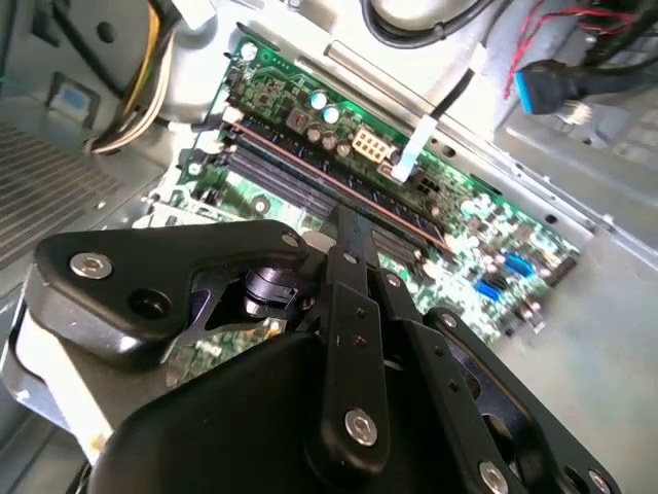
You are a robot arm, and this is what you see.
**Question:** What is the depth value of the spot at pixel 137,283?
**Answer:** About 7 cm.

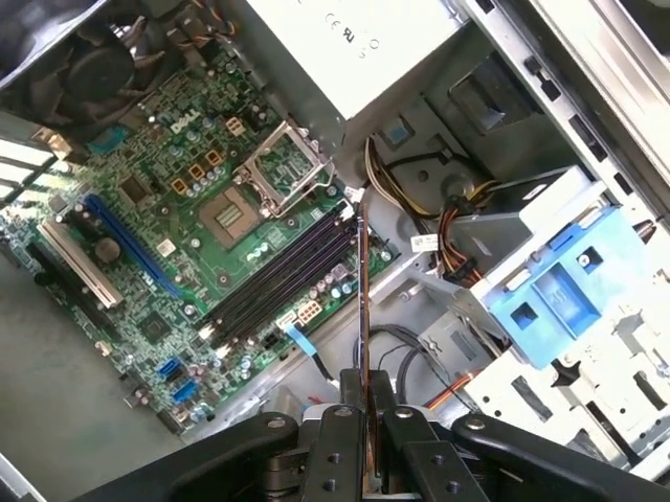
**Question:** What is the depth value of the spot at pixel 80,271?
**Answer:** About 33 cm.

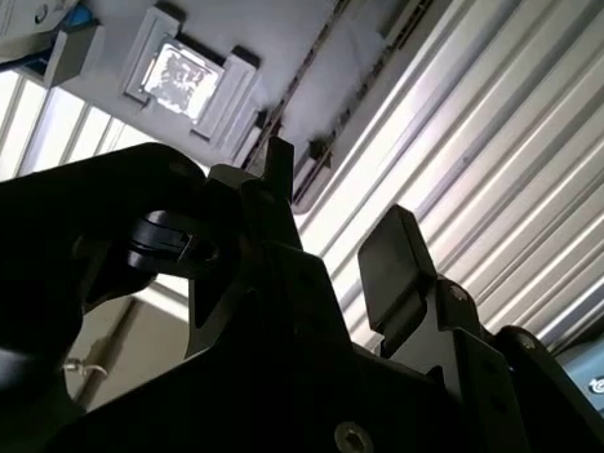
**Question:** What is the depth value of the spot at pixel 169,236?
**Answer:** About 10 cm.

